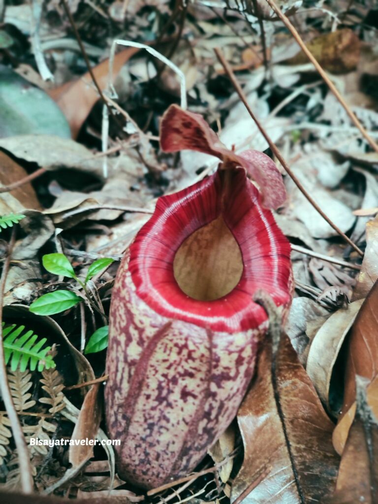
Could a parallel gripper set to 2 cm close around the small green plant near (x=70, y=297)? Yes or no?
No.
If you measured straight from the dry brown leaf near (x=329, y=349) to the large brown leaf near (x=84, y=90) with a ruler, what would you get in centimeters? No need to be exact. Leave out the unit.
24
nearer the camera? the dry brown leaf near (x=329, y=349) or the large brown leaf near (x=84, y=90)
dry brown leaf
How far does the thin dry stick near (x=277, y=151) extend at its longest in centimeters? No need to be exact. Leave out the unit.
12
